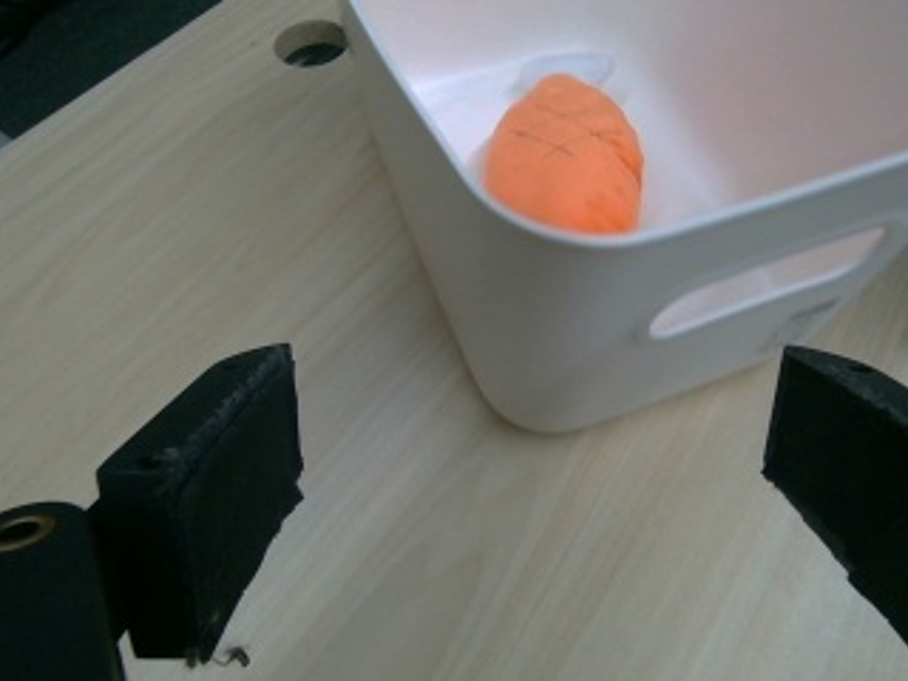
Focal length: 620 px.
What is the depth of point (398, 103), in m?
0.18
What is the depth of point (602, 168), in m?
0.27
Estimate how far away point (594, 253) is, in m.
0.15
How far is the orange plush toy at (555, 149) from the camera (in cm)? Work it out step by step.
Physical size ≈ 7.1 cm
Endpoints: (495, 134), (639, 170)
Apparent size = sqrt((639 - 495)^2 + (170 - 134)^2) = 148 px
Distance from the camera = focal length * physical size / apparent size = 620 * 7.1 / 148 = 29.7 cm
